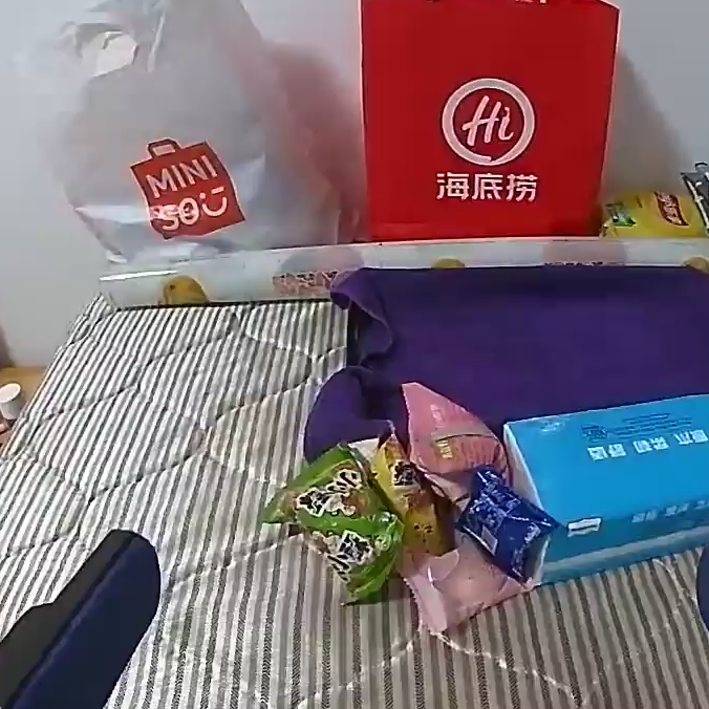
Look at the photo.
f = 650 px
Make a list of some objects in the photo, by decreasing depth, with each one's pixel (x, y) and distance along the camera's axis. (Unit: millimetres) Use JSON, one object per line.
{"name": "yellow snack bag", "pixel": [639, 213], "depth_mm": 661}
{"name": "yellow snack bag", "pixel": [393, 474], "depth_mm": 356}
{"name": "pink snack bag", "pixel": [447, 443], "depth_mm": 355}
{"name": "pink snack bag", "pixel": [449, 588], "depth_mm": 323}
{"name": "dark blue snack packet", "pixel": [511, 529], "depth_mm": 323}
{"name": "green snack bag", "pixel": [334, 501], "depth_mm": 315}

